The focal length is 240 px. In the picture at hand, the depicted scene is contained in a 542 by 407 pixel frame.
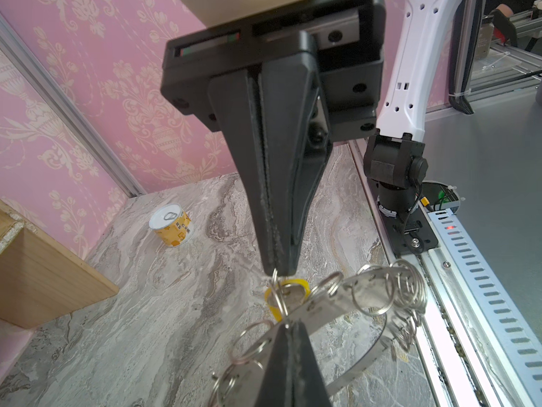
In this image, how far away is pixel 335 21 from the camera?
3.68 inches

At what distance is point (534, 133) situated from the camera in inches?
17.59

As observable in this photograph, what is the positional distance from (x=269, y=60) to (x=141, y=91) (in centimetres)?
70.6

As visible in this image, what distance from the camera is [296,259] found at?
0.10 metres

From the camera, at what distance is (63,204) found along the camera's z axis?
668mm

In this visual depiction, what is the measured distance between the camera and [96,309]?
0.53 meters

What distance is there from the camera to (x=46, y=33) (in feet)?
1.96

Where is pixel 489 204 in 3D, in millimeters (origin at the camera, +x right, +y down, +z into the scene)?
(378, 2, 382)

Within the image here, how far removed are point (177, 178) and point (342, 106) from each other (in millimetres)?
803

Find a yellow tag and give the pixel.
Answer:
(272, 304)

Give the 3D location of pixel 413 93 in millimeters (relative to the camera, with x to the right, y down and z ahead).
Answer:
(201, -144, 317)

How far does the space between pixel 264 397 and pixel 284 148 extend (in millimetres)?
73

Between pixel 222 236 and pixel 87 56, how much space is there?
0.53 m

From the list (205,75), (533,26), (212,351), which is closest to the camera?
(205,75)

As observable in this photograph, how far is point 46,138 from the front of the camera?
656 mm

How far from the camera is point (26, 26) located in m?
0.59

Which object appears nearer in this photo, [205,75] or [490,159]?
[205,75]

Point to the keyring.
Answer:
[346, 296]

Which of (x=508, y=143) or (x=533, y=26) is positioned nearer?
(x=508, y=143)
